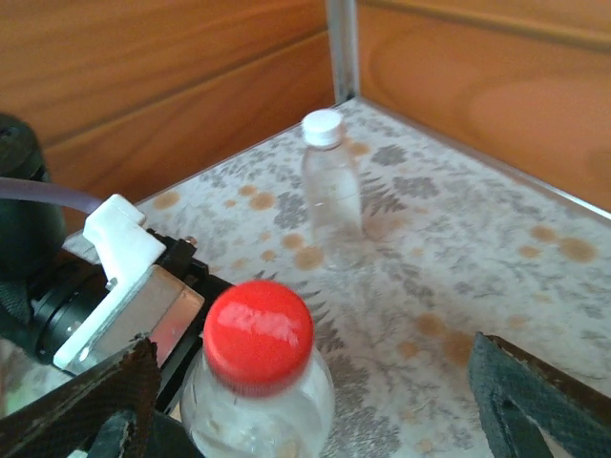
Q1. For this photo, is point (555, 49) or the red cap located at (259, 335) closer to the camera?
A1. The red cap located at (259, 335).

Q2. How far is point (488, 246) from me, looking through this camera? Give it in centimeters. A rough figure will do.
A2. Approx. 47 centimeters.

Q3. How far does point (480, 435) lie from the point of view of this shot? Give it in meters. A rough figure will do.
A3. Approx. 0.33 meters.

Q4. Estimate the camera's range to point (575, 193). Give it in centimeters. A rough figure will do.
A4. Approx. 53 centimeters.

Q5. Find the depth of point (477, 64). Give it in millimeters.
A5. Approx. 558 millimeters.

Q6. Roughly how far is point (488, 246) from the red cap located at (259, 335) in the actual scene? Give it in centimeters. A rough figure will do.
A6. Approx. 45 centimeters.

